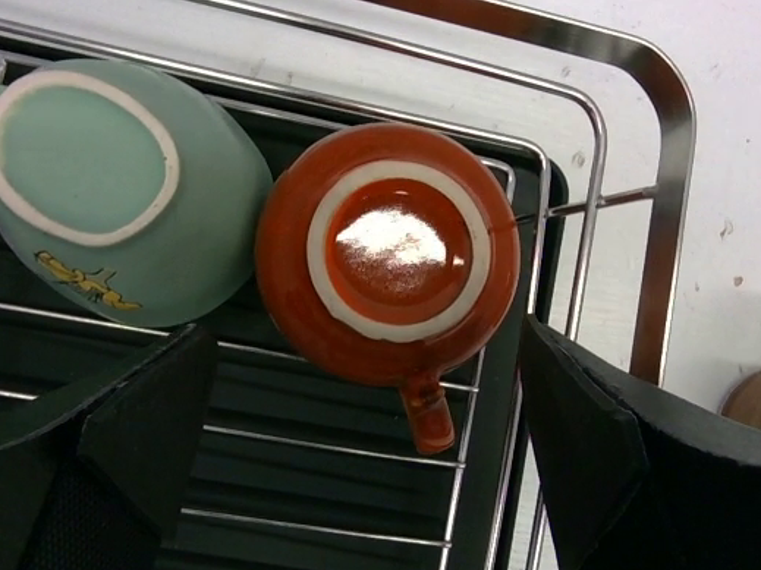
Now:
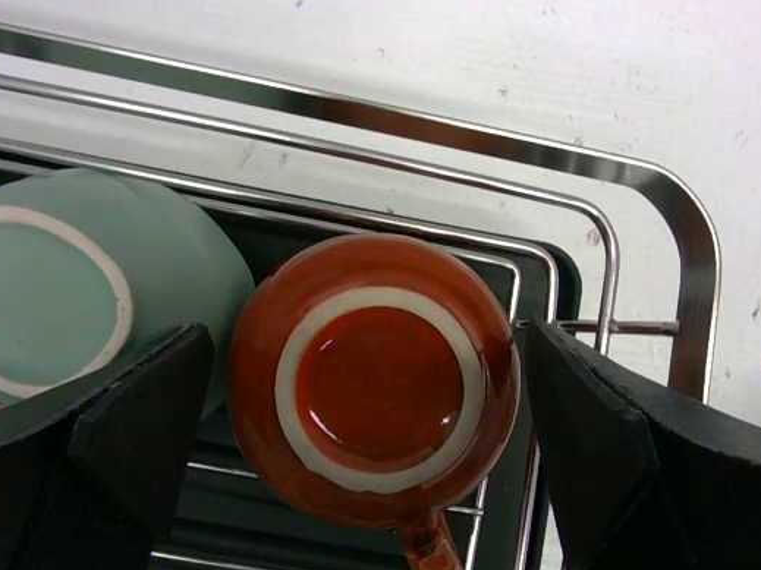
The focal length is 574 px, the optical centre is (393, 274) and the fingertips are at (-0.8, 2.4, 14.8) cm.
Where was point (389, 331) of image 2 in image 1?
[410, 200]
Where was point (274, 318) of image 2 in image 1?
[305, 189]
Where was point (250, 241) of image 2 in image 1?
[264, 145]
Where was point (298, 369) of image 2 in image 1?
[328, 229]
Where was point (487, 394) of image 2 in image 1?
[492, 262]
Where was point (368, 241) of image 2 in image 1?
[390, 122]
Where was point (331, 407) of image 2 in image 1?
[356, 262]
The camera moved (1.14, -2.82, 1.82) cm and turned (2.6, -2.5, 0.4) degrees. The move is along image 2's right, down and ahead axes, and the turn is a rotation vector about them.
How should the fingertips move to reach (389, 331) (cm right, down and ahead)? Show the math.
Same point in image 1: (410, 200)
Lens distortion: small
Corrected for the turn = (410, 200) rotated by (-2.6, 2.5, -0.4) degrees = (435, 226)
Disparity in y = 226 − 331 = -105 px
Pixels from centre = 226 − 274 = -48 px
Depth = (focal length × move down − pixels from centre × move ahead) ÷ disparity = (574 × (-2.82) − (-48) × 1.82) ÷ (-105) = (-1618.68 − (-87.36)) ÷ (-105) = -1531.32 ÷ (-105) = 14.6 cm
Right of the camera = (x − centre x) × depth ÷ focal length = (389 − 393) × 14.6 ÷ 574 = -0.1 cm
Down from the camera = (y − centre y) × depth ÷ focal length = (331 − 274) × 14.6 ÷ 574 = 1.4 cm
Offset = (right, down, depth) − fingertips = (-0.1, 1.4, 14.6) − (-0.8, 2.4, 14.8) = (0.7, -1.0, -0.2) cm
Between the fingers? maybe
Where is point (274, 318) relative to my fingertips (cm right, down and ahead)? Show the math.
Same point in image 1: (305, 189)
Lens distortion: small
Corrected for the turn = (305, 189) rotated by (-2.6, 2.5, -0.4) degrees = (330, 216)
Disparity in y = 216 − 318 = -102 px
Pixels from centre = 216 − 274 = -58 px
Depth = (focal length × move down − pixels from centre × move ahead) ÷ disparity = (574 × (-2.82) − (-58) × 1.82) ÷ (-102) = (-1618.68 − (-105.56)) ÷ (-102) = -1513.12 ÷ (-102) = 14.8 cm
Right of the camera = (x − centre x) × depth ÷ focal length = (274 − 393) × 14.8 ÷ 574 = -3.1 cm
Down from the camera = (y − centre y) × depth ÷ focal length = (318 − 274) × 14.8 ÷ 574 = 1.1 cm
Offset = (right, down, depth) − fingertips = (-3.1, 1.1, 14.8) − (-0.8, 2.4, 14.8) = (-2.3, -1.3, 0.0) cm
Between the fingers? maybe
